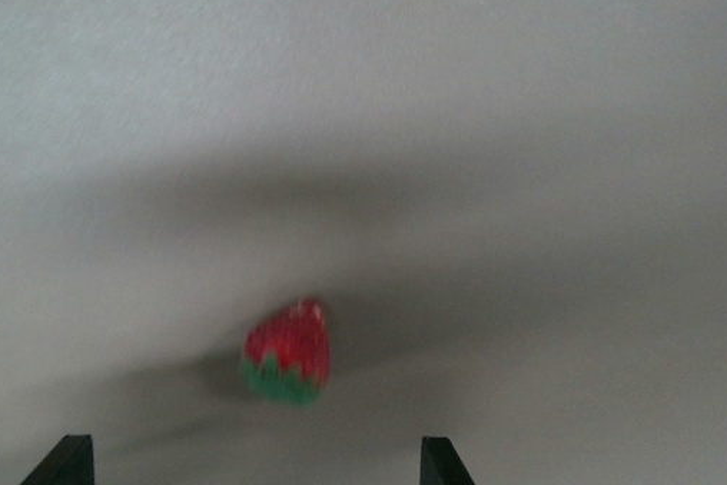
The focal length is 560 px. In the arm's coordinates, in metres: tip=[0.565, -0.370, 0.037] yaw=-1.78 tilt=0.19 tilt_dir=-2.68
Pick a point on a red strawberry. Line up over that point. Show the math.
Red strawberry: at (286, 351)
Where the gripper would land: (251, 378)
Offset right in the picture ≈ 0.011 m
Offset up in the picture ≈ 0.021 m
Picture right, in the arm's axes = (cos(yaw), sin(yaw)) = (cos(-1.78), sin(-1.78)) = (-0.208, -0.978)
Picture up, in the arm's axes = (-sin(yaw), cos(yaw)) = (0.978, -0.208)
Move = offset right * picture right + offset up * picture up = 0.011 * (-0.208, -0.978) + 0.021 * (0.978, -0.208) = (0.018, -0.015) m
Goal = tip + move = (0.565, -0.370) + (0.018, -0.015) = (0.583, -0.385) m
Length of the move = sqrt(0.018^2 + (-0.015)^2) = 0.023 m
Already lined up (within 0.02 m)? 0.023 >= 0.02, so no
